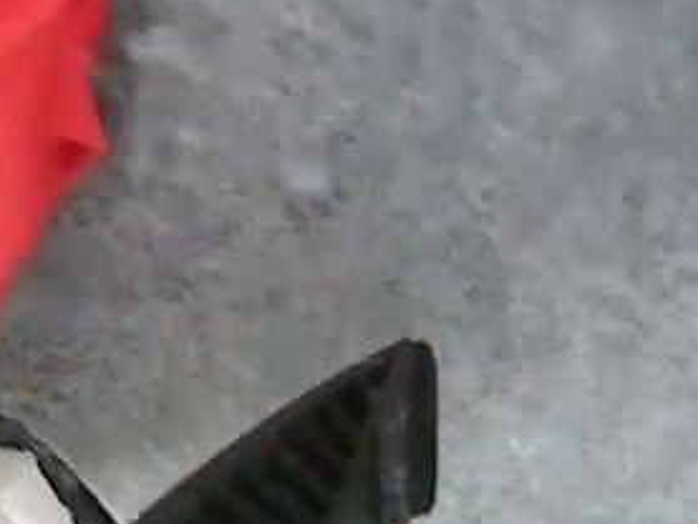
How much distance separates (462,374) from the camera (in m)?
0.24

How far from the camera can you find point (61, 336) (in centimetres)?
24.8

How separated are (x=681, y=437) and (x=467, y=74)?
0.10 m

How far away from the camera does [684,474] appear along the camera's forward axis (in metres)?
0.25

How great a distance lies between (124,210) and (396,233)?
5.4 cm

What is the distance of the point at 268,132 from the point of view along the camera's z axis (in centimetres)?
22.4

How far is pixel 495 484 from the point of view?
257 mm

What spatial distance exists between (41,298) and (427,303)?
78 millimetres

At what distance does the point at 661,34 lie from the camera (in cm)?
21.0

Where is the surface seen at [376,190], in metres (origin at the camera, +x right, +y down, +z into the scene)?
(0.005, -0.014, 0.228)

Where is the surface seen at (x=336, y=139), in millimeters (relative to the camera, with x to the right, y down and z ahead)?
(-2, -24, 224)

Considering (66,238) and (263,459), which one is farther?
(66,238)

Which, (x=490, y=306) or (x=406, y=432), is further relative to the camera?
(x=490, y=306)

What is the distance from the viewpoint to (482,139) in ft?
0.73

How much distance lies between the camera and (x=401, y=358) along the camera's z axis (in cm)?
12.8

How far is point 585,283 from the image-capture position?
0.23 meters

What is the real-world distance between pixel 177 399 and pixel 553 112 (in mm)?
101

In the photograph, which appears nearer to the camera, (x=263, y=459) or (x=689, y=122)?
(x=263, y=459)

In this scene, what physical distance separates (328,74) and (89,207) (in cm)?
5.5

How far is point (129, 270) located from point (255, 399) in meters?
0.04

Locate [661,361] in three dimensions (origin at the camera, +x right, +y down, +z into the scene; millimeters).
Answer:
(67, 22, 241)
